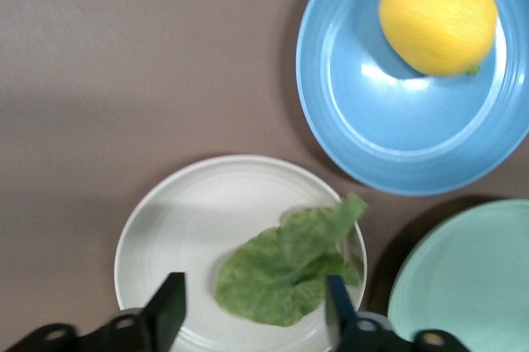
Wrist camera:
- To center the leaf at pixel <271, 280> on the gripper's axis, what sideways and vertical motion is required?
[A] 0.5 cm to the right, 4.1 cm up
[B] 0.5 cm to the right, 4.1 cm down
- [B]
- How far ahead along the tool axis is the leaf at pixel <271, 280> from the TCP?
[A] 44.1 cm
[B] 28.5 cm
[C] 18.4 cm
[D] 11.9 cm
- [D]
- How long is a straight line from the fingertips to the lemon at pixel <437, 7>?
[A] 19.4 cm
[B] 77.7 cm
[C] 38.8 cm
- [A]
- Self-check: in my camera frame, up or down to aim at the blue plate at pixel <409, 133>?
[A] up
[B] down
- [A]
